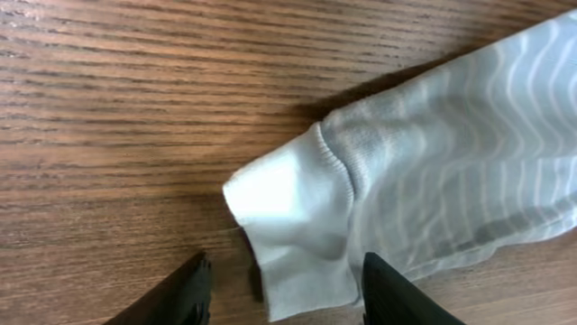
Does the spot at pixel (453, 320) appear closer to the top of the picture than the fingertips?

no

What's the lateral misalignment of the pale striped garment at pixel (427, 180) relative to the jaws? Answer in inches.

right by 2.1 in

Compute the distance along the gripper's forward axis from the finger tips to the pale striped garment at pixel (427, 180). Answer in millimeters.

25 mm

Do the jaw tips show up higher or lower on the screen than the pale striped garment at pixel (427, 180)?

lower

